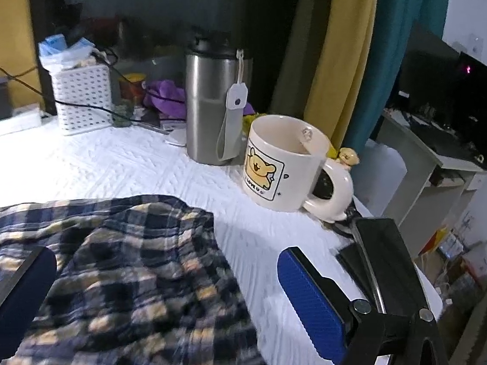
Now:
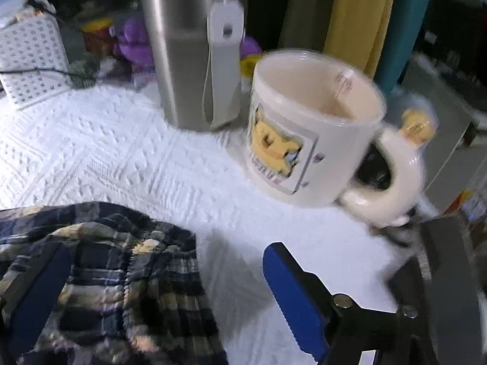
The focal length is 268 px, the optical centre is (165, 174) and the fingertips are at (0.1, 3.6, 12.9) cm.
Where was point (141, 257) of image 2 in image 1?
[187, 221]
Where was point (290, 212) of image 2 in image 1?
[271, 213]
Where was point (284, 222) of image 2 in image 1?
[268, 218]
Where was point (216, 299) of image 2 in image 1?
[227, 254]
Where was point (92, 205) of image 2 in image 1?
[153, 196]
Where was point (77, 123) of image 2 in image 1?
[122, 151]
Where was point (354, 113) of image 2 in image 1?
[313, 153]
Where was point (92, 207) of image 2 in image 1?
[153, 197]
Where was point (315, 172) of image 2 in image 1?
[284, 186]
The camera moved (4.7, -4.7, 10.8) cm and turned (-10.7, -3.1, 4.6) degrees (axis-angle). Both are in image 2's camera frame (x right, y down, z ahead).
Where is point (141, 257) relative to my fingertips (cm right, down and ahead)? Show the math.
Same point in image 1: (187, 221)
Lens distortion: small
With the camera's turn undone = (187, 221) rotated by (10.7, 3.1, -4.6) degrees = (203, 168)
Shift in y = 168 − 257 = -89 px
Pixels from centre = 168 − 174 = -6 px
Depth = (focal length × move down − pixels from centre × move ahead) / shift = (268 × (-4.7) − (-6) × 10.8) / (-89) = (-1259.6 − (-64.8)) / (-89) = -1194.8 / (-89) = 13.4 cm
Right of the camera = (x − centre x) × depth / focal length = (141 − 165) × 13.4 / 268 = -1.2 cm
Down from the camera = (y − centre y) × depth / focal length = (257 − 174) × 13.4 / 268 = 4.2 cm
From the fingertips = (right, down, depth) − fingertips = (-1.2, 4.2, 13.4) − (0.1, 3.6, 12.9) = (-1.3, 0.6, 0.5) cm
Between the fingers? yes
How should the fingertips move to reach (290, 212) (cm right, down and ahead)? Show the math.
Same point in image 1: (271, 213)
Lens distortion: large, but it mostly cancels out here
With the camera's turn undone = (271, 213) rotated by (10.7, 3.1, -4.6) degrees = (288, 154)
Shift in y = 154 − 212 = -58 px
Pixels from centre = 154 − 174 = -20 px
Depth = (focal length × move down − pixels from centre × move ahead) / shift = (268 × (-4.7) − (-20) × 10.8) / (-58) = (-1259.6 − (-216)) / (-58) = -1043.6 / (-58) = 18.0 cm
Right of the camera ≈ 9.2 cm
Down from the camera ≈ 2.7 cm
From the fingertips = (right, down, depth) − fingertips = (9.2, 2.7, 18.0) − (0.1, 3.6, 12.9) = (9.1, -0.9, 5.1) cm
Between the fingers? no
